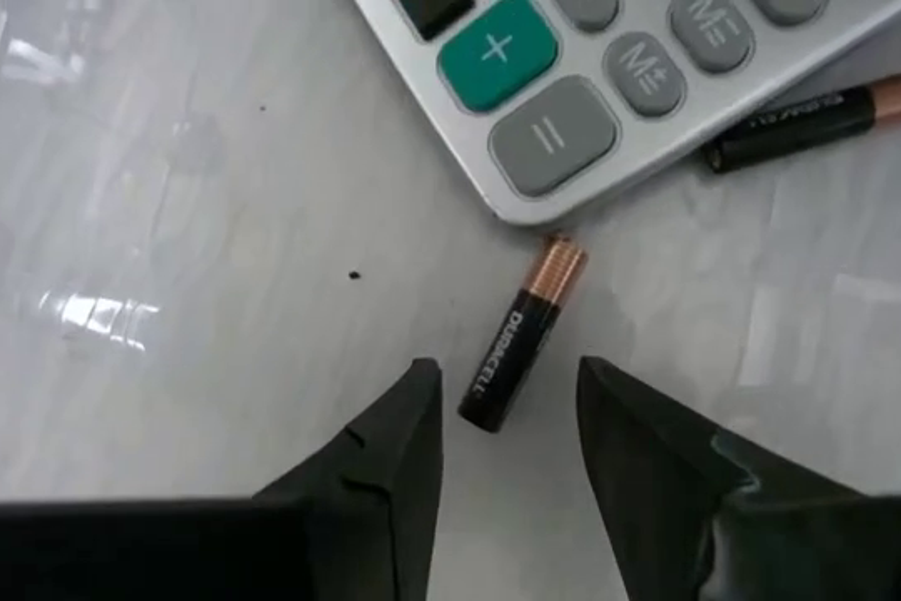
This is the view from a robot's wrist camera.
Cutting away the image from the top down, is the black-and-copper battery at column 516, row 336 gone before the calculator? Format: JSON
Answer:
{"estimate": "no"}
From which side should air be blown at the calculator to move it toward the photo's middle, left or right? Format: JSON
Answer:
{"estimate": "right"}
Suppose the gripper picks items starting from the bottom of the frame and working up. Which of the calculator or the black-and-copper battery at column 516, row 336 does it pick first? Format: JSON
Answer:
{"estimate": "the black-and-copper battery"}
